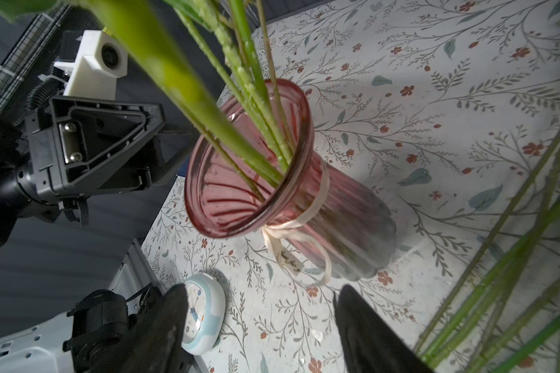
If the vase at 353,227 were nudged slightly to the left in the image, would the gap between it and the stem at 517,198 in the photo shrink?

no

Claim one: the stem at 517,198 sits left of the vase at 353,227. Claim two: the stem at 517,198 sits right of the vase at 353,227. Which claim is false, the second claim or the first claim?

the first claim

